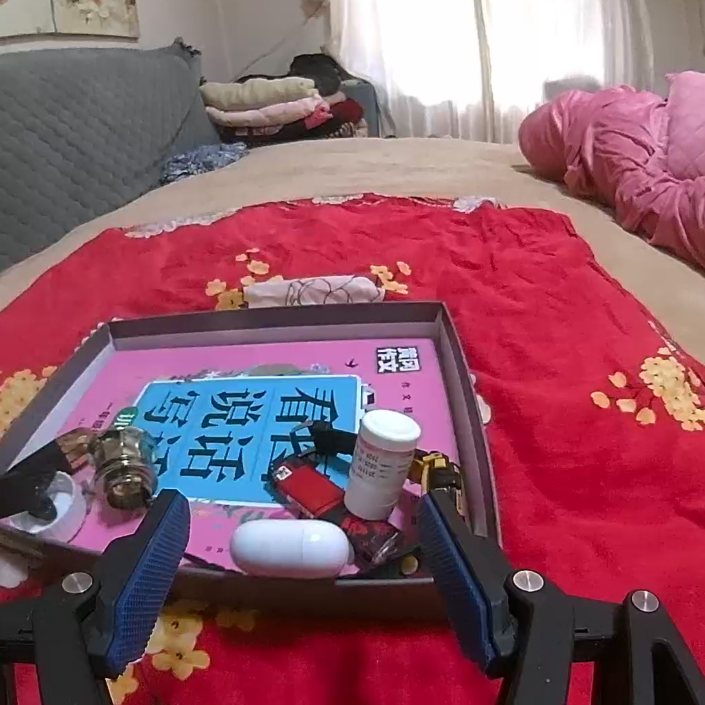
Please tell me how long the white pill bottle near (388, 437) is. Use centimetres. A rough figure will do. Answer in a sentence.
The span of the white pill bottle near (388, 437) along its longest direction is 5 cm.
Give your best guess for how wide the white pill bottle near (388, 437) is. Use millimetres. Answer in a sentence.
The white pill bottle near (388, 437) is approximately 25 mm in width.
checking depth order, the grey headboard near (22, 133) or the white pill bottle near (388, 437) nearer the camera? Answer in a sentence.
The grey headboard near (22, 133) and the white pill bottle near (388, 437) differ in depth, and the closer of them is the white pill bottle.
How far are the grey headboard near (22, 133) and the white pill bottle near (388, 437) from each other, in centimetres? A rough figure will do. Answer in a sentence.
The white pill bottle near (388, 437) lies at a distance from the grey headboard near (22, 133) of about 112 cm.
